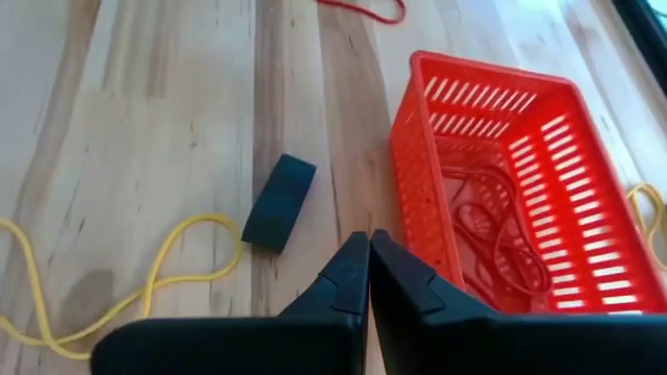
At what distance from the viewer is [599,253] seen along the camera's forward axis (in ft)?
0.587

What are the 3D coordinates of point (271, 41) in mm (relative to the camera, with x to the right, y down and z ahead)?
(-46, -98, 222)

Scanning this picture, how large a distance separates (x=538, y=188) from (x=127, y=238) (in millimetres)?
231

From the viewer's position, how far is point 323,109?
0.695ft

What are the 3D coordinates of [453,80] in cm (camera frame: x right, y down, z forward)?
(6.3, -6.1, 18.8)

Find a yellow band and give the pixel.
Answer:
[149, 284]

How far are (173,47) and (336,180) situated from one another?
124 mm

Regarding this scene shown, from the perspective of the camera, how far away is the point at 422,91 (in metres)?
0.163

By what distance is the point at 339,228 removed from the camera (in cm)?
18.3

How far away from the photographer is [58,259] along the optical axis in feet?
0.461

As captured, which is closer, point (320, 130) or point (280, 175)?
point (280, 175)

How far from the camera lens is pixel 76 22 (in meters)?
0.186

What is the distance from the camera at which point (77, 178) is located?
0.155 meters

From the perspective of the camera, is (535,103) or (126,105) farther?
(535,103)

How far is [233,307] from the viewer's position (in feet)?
0.501

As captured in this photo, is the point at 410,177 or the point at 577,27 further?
the point at 577,27

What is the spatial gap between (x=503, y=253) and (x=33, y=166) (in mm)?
248

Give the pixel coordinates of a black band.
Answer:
[278,203]

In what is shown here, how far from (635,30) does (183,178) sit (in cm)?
48.4
